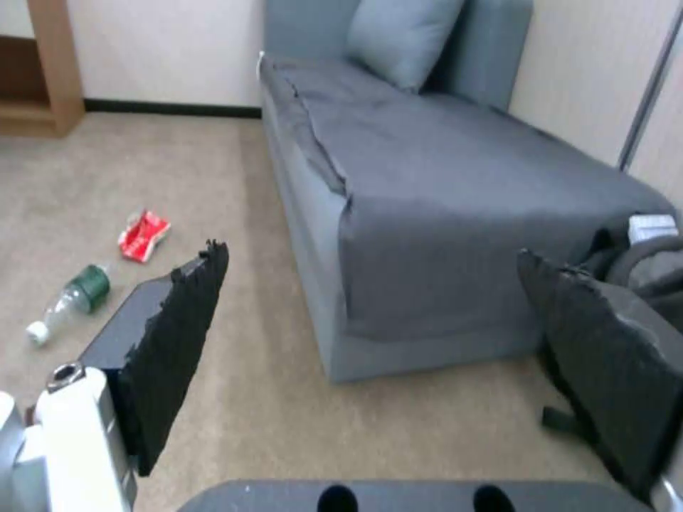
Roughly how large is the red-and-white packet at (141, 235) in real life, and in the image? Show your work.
True size ≈ 14.4 cm
Edge pixels: (129, 258), (154, 214)
Size in the image = √((154 - 129)² + (258 - 214)²) = 51 px
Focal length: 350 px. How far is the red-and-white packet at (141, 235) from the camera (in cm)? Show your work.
Distance from the camera = focal length × true size / size in the image = 350 × 14.4 / 51 = 98.8 cm
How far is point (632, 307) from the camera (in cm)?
8.7
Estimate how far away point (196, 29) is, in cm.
163.6
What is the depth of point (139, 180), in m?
1.197
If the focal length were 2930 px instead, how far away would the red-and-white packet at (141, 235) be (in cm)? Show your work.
Distance from the camera = focal length × true size / size in the image = 2930 × 14.4 / 51 = 827.3 cm
